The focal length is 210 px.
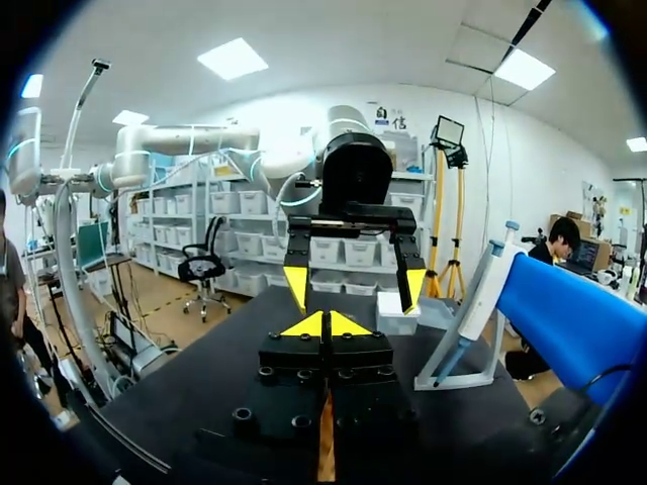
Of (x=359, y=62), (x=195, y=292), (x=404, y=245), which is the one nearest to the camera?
(x=404, y=245)

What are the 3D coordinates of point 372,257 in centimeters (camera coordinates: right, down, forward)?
(38.6, 18.5, 180.7)

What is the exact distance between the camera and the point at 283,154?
0.343 metres

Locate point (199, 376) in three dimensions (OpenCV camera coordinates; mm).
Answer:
(-239, 263, 280)

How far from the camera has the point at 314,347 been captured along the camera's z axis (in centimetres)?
7.2

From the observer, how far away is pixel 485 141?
1.865 m

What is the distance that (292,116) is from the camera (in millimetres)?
2335

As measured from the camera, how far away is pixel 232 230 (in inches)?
84.35

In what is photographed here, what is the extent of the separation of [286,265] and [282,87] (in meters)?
2.900

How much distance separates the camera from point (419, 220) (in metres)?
1.871

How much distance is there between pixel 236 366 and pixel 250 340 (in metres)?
0.098

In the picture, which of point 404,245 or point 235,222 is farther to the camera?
point 235,222

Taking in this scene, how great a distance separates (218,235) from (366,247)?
5.035 feet

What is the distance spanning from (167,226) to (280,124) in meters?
2.109

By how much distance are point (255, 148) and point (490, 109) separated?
2.911 metres

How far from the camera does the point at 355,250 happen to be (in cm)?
181.7

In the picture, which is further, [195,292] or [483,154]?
[195,292]

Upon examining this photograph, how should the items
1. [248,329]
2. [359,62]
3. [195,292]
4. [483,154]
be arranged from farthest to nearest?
[195,292] > [483,154] > [359,62] > [248,329]

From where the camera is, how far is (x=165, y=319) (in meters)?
1.499

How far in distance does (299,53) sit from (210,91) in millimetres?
1422

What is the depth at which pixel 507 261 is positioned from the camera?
170mm

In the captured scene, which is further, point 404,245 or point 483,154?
point 483,154

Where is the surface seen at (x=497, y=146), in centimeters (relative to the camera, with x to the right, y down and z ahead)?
(210.5, -111.0, 183.5)
